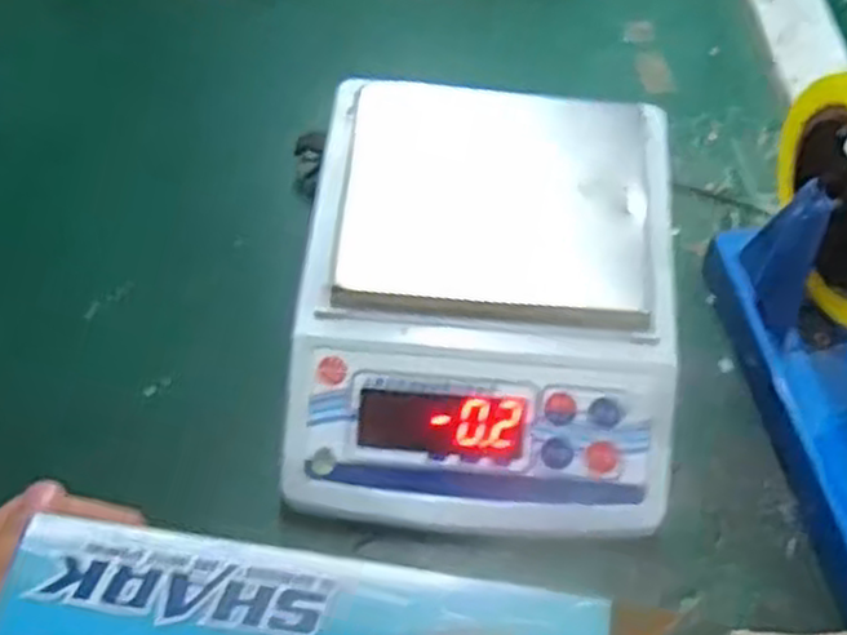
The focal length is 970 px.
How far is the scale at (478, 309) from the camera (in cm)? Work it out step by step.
Opposite edges: (478, 87), (478, 533)
Physical span ≈ 21.6 cm
Span in the image = 533 - 87 = 446 px
Depth = focal length × physical span / span in the image = 970 × 21.6 / 446 = 47.0 cm
